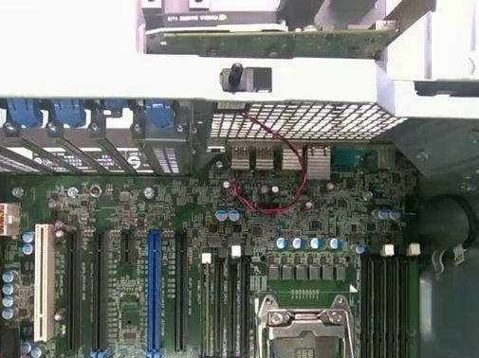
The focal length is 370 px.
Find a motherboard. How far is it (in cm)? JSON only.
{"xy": [140, 277], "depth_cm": 29.3}
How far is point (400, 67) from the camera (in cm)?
30.6
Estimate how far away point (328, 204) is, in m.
0.298
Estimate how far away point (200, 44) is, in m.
0.246
